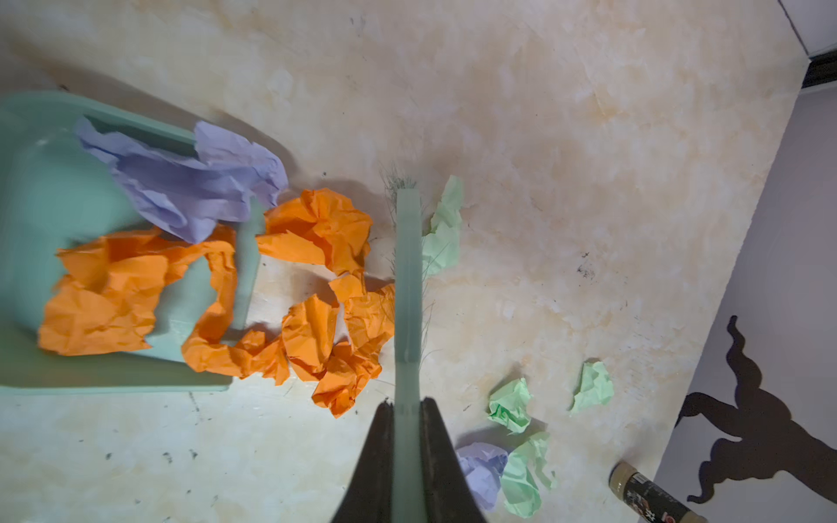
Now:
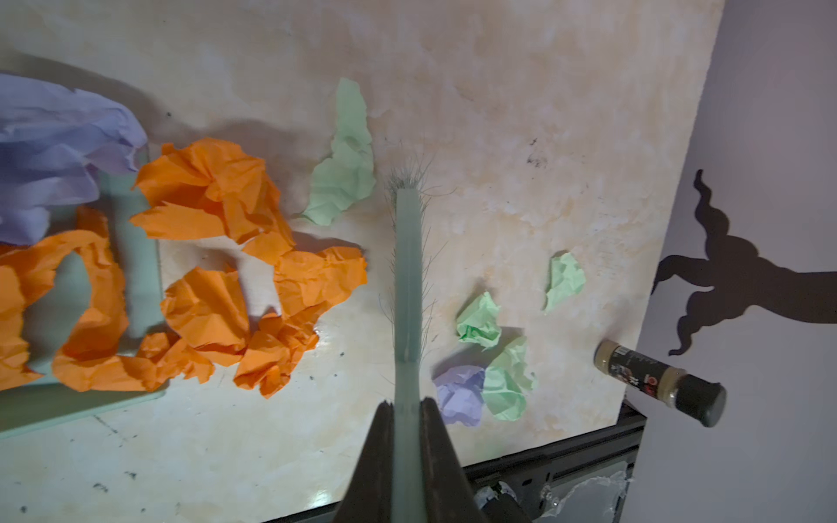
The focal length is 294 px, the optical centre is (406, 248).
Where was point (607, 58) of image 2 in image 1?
[658, 201]
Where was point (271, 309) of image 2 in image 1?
[344, 338]
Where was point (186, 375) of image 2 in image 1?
[264, 374]
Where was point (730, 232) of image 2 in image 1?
[762, 386]
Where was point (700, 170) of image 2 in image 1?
[734, 316]
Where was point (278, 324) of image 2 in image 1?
[349, 352]
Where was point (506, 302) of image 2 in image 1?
[536, 393]
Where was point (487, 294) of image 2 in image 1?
[523, 380]
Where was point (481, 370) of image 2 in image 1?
[504, 454]
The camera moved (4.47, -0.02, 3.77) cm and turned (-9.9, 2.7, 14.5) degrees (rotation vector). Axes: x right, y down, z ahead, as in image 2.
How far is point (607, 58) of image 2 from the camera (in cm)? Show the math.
Same point in image 1: (658, 201)
Lens distortion: small, but non-square pixels can throw off triangulation
Depth by eye ≈ 28.8 cm
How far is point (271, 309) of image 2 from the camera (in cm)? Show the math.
Same point in image 1: (344, 338)
Lens distortion: small
Without the rotation = (344, 338) rotated by (9.9, -2.7, -14.5) degrees = (350, 300)
Shift in x = 350 − 271 = 79 px
Pixels from centre = 350 − 406 = -56 px
Depth = (focal length × move right − pixels from centre × move ahead) ÷ shift = (294 × 4.47 − (-56) × 3.77) ÷ 79 = (1314.18 − (-211.12)) ÷ 79 = 1525.3 ÷ 79 = 19.3 cm
